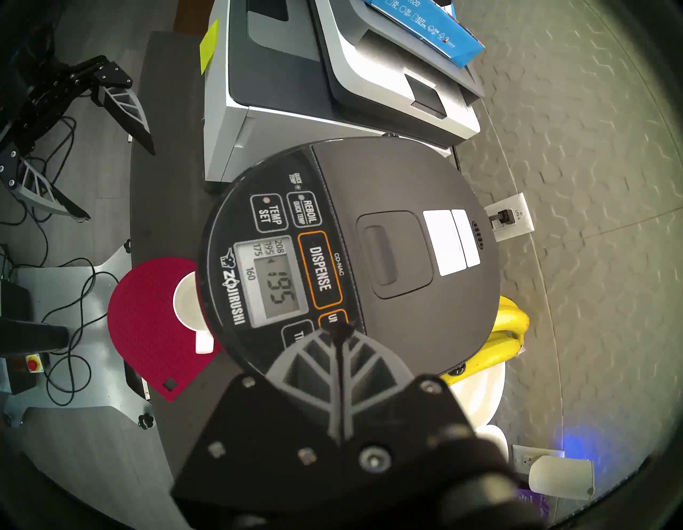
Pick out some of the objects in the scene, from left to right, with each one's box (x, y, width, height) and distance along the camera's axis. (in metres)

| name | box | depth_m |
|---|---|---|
| red felt mat | [107, 258, 113, 144] | 0.345 |
| white mug | [173, 272, 41, 82] | 0.315 |
| yellow sticky note | [200, 18, 19, 56] | 0.361 |
| white printer | [204, 0, 279, 182] | 0.295 |
| blue box | [364, 0, 120, 68] | 0.269 |
| white plate | [450, 363, 55, 67] | 0.444 |
| white wall outlet | [485, 193, 49, 49] | 0.452 |
| white wall outlet | [512, 445, 53, 30] | 0.442 |

